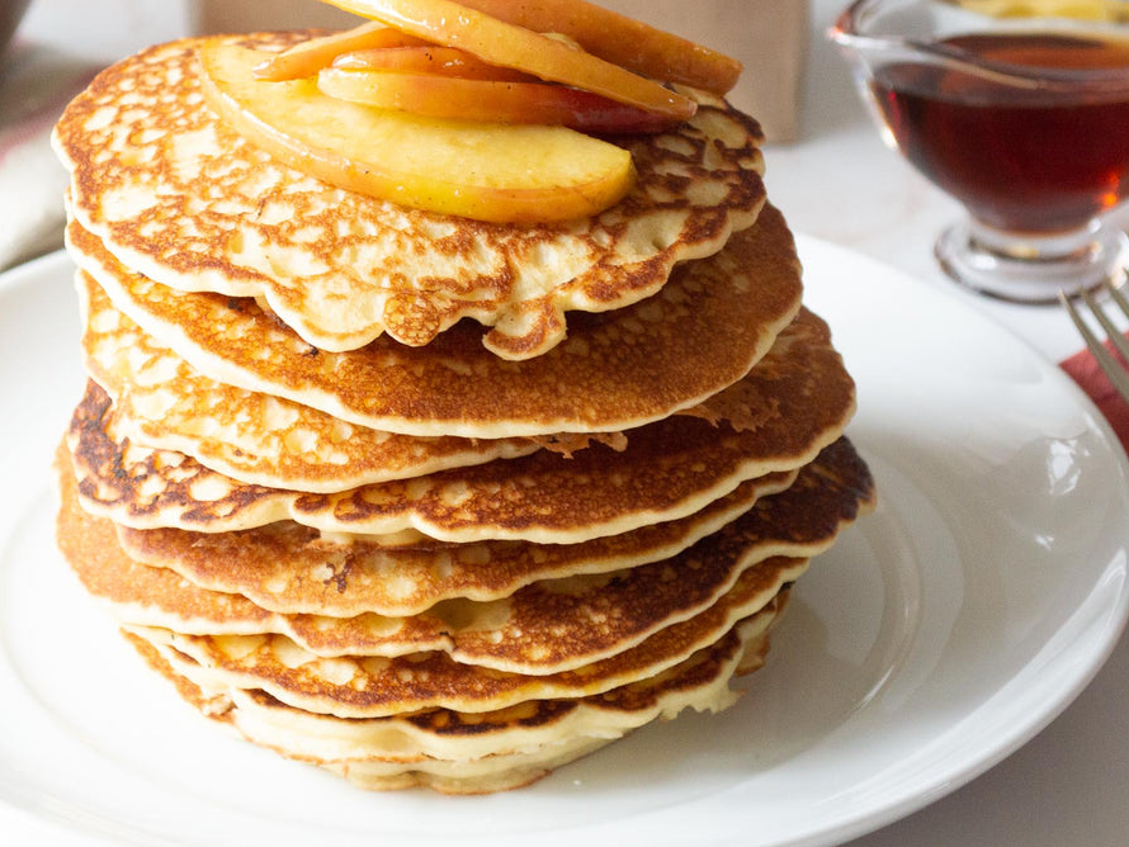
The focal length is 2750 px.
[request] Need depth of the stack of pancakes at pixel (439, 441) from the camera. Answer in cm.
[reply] Around 45.2 centimetres.
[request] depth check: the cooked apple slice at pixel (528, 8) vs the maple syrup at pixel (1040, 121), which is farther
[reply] That's the maple syrup.
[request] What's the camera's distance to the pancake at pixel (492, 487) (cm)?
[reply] 45.5 centimetres or so.
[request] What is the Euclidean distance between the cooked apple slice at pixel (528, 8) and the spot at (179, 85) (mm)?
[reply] It's about 72 millimetres.
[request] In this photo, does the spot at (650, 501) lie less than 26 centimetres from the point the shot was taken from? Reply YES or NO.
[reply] NO
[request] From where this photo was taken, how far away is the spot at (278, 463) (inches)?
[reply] It's 17.7 inches away.
